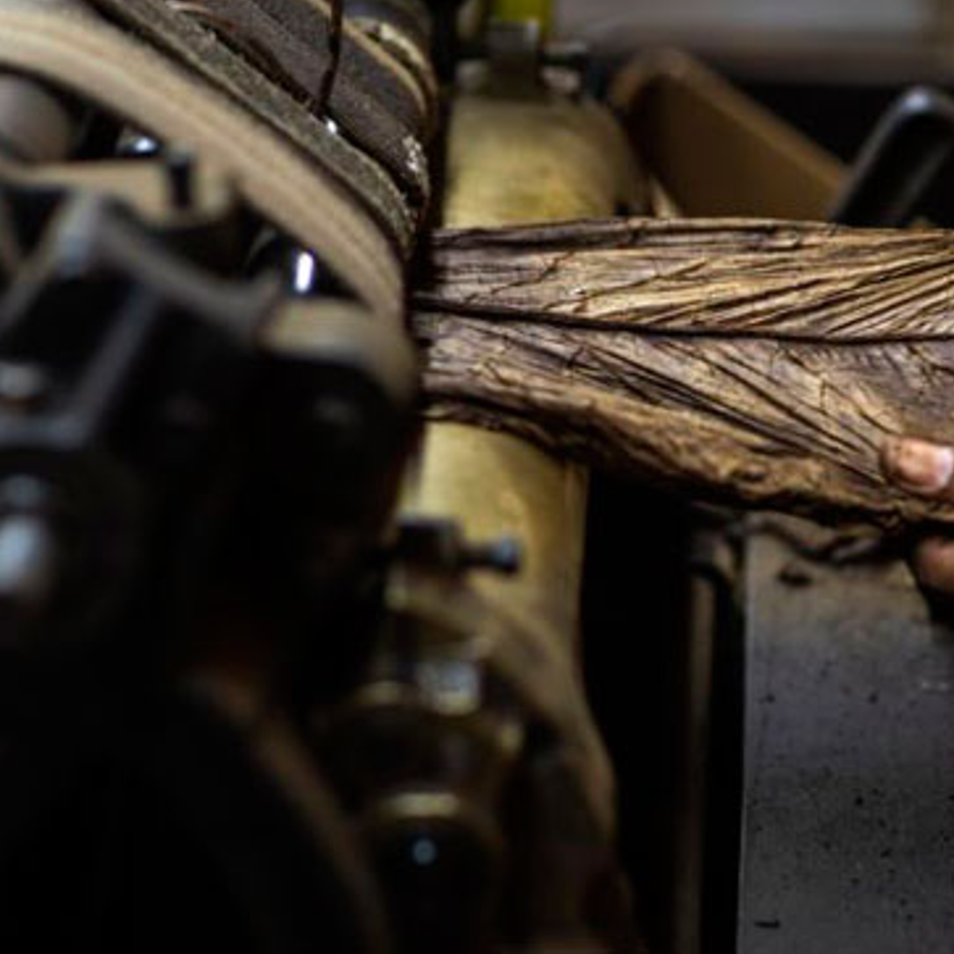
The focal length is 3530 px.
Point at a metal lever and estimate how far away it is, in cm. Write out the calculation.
Location: (900, 159)
Endpoints: (850, 224), (950, 95)
Size in pixels = √((950 − 850)² + (224 − 95)²) = 163 px
True size ≈ 6.9 cm
Depth = focal length × true size ÷ size in pixels = 3530 × 6.9 ÷ 163 = 149.4 cm
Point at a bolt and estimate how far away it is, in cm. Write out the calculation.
Location: (11, 561)
Endpoints: (1, 642), (19, 474)
Size in pixels = √((19 − 1)² + (642 − 474)²) = 169 px
True size ≈ 4.1 cm
Depth = focal length × true size ÷ size in pixels = 3530 × 4.1 ÷ 169 = 85.6 cm
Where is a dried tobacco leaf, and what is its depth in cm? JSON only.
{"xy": [795, 345], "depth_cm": 111.9}
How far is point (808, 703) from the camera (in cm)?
123.3
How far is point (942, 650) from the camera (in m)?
1.262
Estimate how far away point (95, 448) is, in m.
0.855
